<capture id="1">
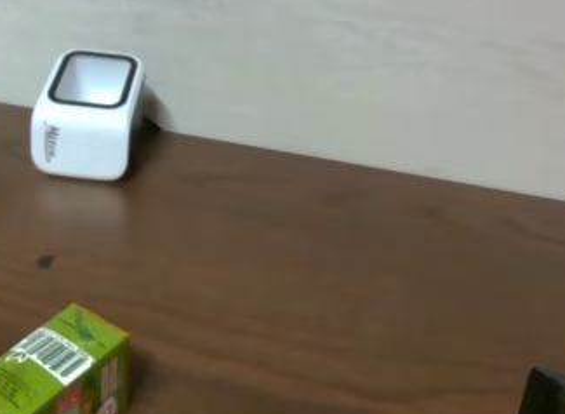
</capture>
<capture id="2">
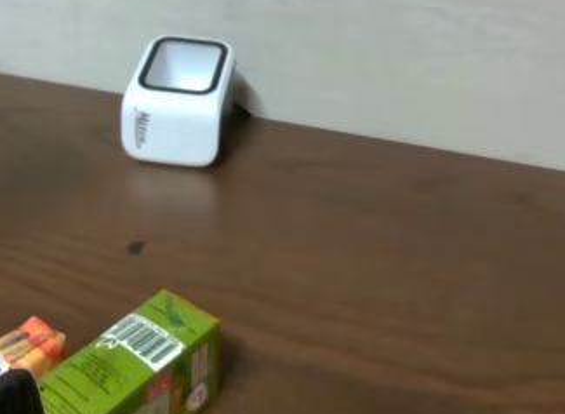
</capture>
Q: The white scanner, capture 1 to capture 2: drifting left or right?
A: right
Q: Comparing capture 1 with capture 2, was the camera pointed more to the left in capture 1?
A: no
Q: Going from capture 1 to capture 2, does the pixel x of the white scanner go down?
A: no
